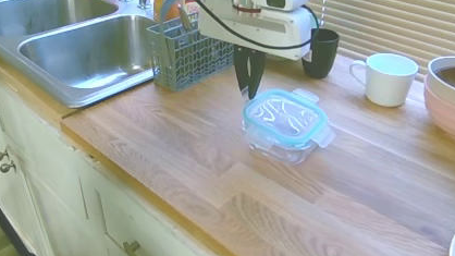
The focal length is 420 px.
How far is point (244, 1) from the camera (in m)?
0.64
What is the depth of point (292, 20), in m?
0.62
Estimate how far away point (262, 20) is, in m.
0.66
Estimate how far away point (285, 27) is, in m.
0.64
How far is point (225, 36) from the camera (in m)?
0.71
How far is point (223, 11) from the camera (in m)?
0.70
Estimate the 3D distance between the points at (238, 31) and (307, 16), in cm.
11.8
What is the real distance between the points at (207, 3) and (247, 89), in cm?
16.3
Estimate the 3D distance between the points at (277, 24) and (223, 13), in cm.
10.1
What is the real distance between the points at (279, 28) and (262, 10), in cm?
3.8
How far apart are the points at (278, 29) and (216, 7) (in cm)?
12.2
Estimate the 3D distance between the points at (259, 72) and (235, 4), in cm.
12.6
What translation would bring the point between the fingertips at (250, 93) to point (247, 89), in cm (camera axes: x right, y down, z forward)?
-0.6, -0.6, -1.3
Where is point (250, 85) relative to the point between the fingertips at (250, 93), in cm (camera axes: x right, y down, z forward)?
-0.1, -1.3, -2.1
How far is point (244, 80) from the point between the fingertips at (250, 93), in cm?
3.1
